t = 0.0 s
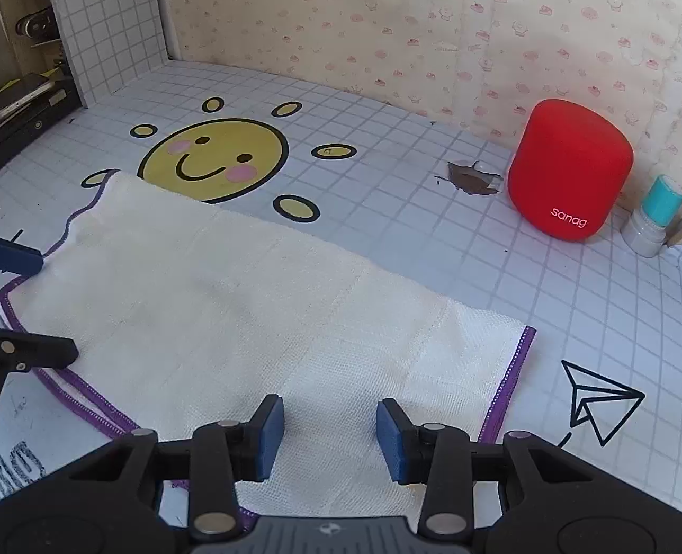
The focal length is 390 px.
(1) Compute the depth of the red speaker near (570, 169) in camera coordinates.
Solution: 8.1 inches
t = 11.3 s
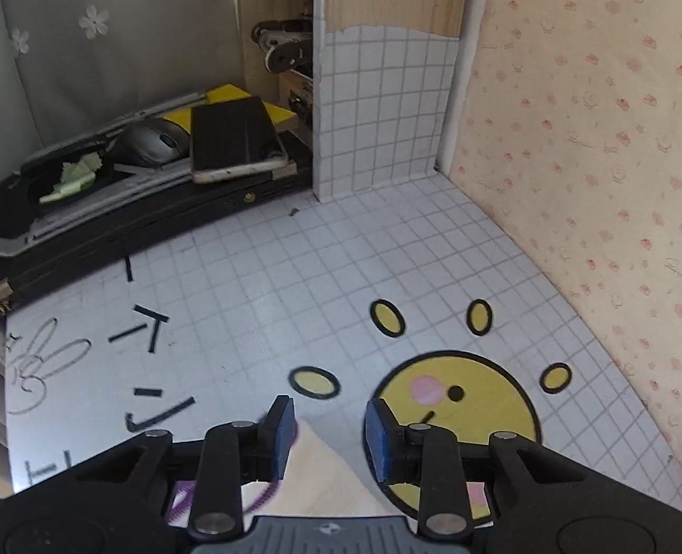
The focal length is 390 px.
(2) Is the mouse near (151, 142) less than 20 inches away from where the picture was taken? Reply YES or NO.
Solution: YES
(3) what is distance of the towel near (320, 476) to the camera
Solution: 8.0 inches
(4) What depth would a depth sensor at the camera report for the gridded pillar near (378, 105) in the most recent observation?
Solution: 12.2 inches
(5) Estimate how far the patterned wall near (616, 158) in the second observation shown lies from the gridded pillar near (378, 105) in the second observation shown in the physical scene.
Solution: 7.6 inches
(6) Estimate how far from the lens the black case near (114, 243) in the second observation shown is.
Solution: 11.1 inches
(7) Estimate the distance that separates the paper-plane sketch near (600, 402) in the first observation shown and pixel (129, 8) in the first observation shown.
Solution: 22.5 inches
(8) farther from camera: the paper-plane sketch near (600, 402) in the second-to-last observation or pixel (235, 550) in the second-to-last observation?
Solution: the paper-plane sketch near (600, 402) in the second-to-last observation
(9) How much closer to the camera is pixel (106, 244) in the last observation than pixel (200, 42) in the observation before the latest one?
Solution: 4.8 inches
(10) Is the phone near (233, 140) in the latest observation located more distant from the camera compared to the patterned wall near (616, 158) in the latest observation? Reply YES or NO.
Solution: YES
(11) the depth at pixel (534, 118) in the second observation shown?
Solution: 10.5 inches
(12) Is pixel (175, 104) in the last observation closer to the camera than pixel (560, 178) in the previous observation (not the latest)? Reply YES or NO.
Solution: NO
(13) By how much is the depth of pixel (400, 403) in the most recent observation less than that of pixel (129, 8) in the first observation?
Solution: 4.0 inches
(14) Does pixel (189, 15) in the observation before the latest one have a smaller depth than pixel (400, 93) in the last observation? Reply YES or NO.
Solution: NO
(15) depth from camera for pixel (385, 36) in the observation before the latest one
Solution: 11.9 inches
